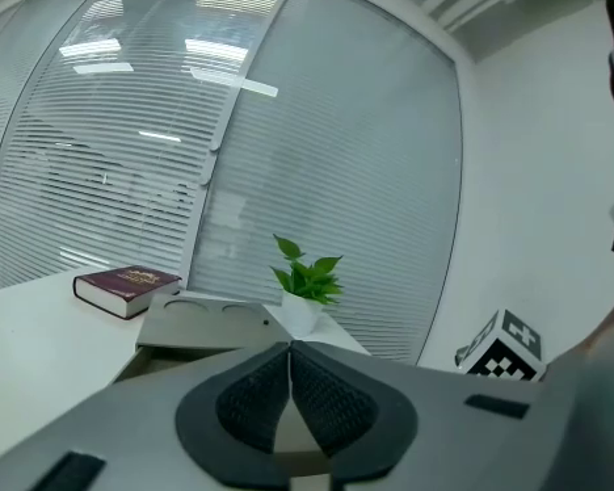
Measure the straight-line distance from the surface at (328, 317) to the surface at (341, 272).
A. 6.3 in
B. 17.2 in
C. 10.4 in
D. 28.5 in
A.
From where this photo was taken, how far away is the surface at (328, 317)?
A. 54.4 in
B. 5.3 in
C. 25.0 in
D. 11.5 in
C.
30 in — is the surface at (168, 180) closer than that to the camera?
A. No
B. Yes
B.
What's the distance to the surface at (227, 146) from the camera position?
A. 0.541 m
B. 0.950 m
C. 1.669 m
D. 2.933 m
A.
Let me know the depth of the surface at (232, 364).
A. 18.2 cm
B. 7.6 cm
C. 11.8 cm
B.
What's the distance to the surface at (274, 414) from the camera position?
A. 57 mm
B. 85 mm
B.
